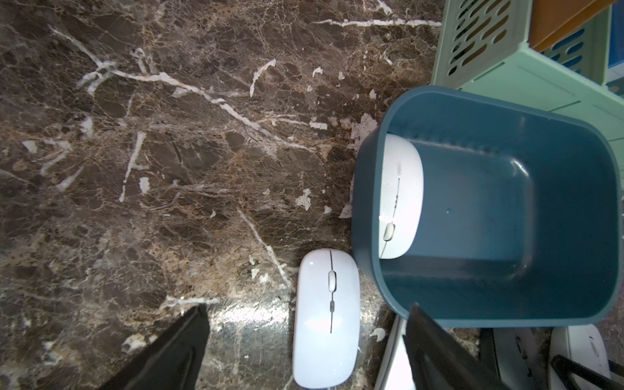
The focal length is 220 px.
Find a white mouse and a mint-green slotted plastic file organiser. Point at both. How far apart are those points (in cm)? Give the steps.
White mouse: pixel (328, 287), depth ≈ 18.2 cm
Mint-green slotted plastic file organiser: pixel (488, 64), depth ≈ 17.6 cm
Difference in the image plane ≈ 21.5 cm
Depth difference = 18.2 - 17.6 = 0.6 cm
Straight-line distance = √(difference in the image plane² + depth difference²) = √(21.5² + 0.6²) = 21.5 cm
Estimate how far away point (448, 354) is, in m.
0.070
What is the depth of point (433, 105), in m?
0.178
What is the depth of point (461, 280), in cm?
22.8
